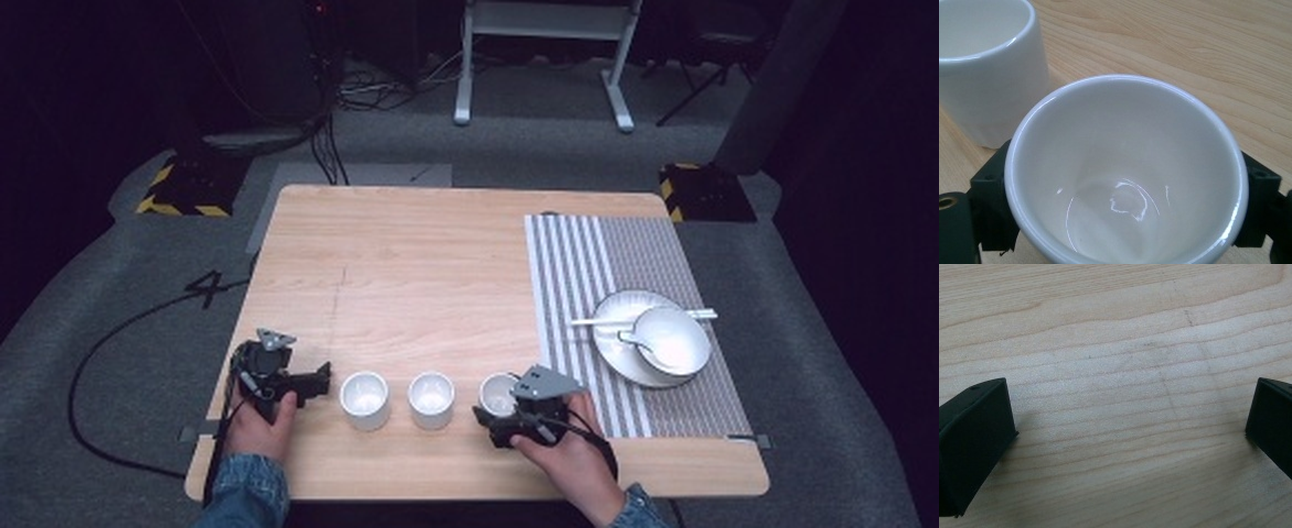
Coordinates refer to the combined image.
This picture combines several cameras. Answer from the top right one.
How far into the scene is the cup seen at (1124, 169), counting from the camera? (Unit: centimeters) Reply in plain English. The distance from the camera to the cup seen at (1124, 169) is 10.7 cm.
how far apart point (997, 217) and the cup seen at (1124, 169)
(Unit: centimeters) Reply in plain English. Between point (997, 217) and the cup seen at (1124, 169), the distance is 5.6 cm.
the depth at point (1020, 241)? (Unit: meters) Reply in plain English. The distance between the lens and point (1020, 241) is 0.106 m.
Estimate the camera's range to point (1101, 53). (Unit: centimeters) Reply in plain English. Point (1101, 53) sits 20.5 cm from the camera.
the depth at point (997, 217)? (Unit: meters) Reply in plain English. From the viewpoint of this photo, point (997, 217) is 0.066 m away.
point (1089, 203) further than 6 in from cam no
